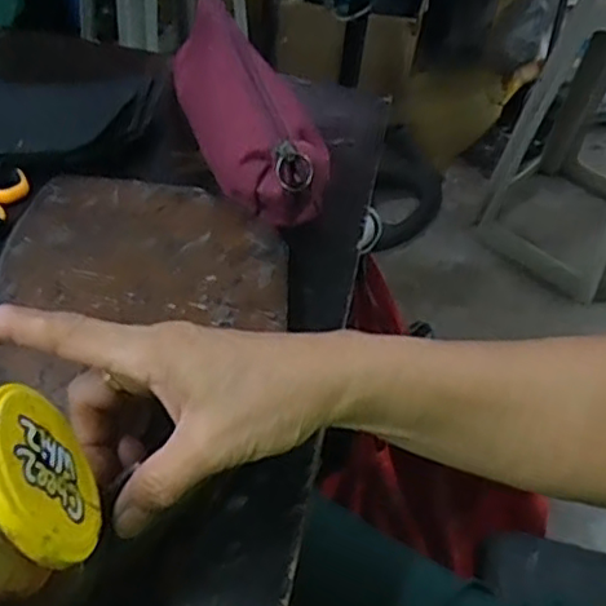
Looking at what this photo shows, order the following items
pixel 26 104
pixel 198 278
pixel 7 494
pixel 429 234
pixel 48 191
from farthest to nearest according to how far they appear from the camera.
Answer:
pixel 429 234 → pixel 26 104 → pixel 48 191 → pixel 198 278 → pixel 7 494

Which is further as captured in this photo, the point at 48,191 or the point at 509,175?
the point at 509,175

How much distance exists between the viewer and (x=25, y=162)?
1.690 ft

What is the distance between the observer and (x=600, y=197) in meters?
1.74

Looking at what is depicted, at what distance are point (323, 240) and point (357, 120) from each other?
5.73 inches

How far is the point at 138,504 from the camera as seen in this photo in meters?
0.32

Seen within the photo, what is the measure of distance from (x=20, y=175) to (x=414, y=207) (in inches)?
50.38

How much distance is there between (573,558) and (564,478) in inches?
11.45

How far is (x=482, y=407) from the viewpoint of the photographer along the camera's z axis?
1.120 ft

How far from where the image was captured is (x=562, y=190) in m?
1.73

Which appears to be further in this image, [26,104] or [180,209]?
[26,104]

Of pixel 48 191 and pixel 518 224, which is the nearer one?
pixel 48 191

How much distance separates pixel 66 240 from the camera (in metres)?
0.47

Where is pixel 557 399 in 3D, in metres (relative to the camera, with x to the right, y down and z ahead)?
(0.115, 0.044, 0.341)

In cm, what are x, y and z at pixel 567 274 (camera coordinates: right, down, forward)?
(52.6, -5.6, 150.2)

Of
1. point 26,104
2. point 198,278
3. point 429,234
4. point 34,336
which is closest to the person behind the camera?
point 34,336

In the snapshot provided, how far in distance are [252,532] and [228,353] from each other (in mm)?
106

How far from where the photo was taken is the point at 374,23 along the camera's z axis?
1807mm

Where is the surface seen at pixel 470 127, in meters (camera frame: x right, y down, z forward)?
(0.410, -0.429, 1.850)

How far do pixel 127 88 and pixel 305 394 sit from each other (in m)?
0.34

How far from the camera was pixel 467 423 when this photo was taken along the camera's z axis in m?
0.34

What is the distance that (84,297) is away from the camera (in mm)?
435

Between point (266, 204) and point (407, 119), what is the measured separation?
143.9 cm
